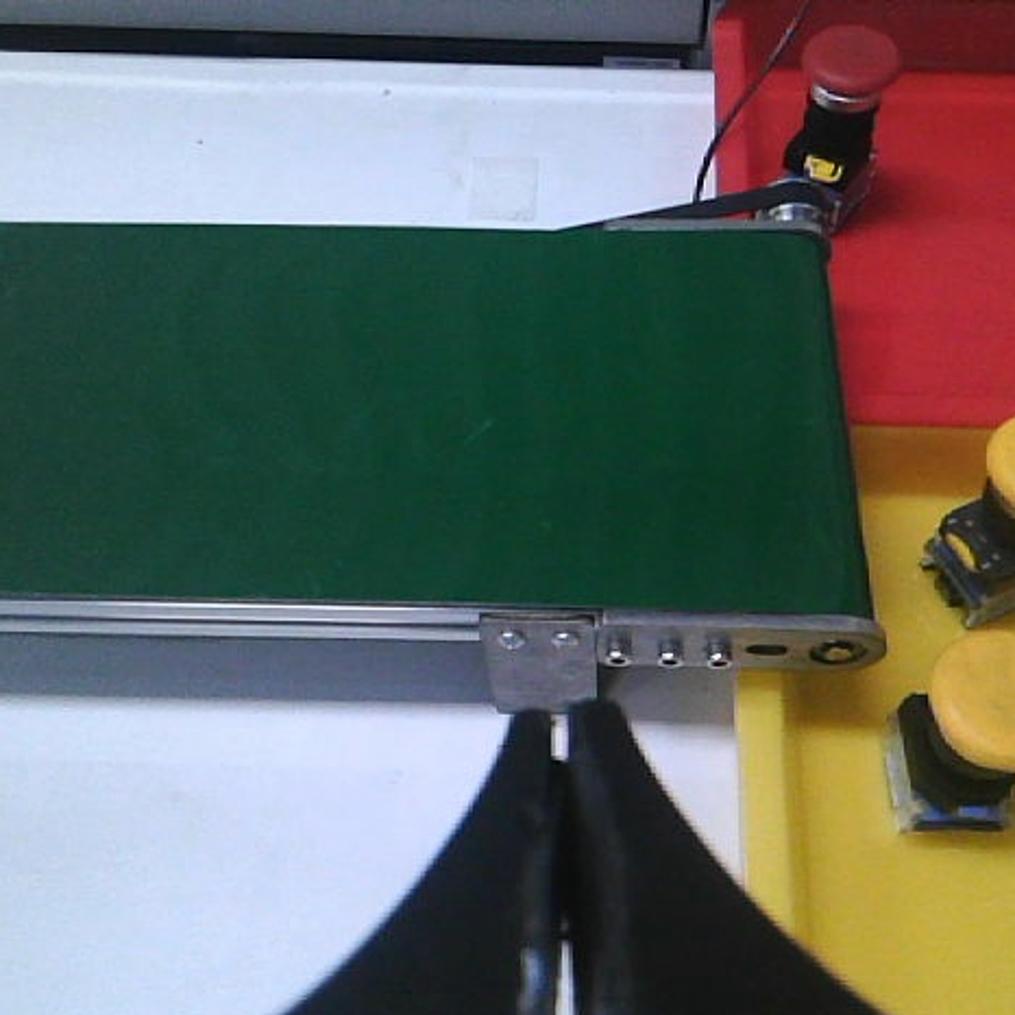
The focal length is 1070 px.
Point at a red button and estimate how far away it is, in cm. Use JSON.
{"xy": [852, 59], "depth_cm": 41.3}
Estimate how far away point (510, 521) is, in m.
0.316
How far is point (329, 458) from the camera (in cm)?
32.8
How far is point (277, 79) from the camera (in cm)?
53.7
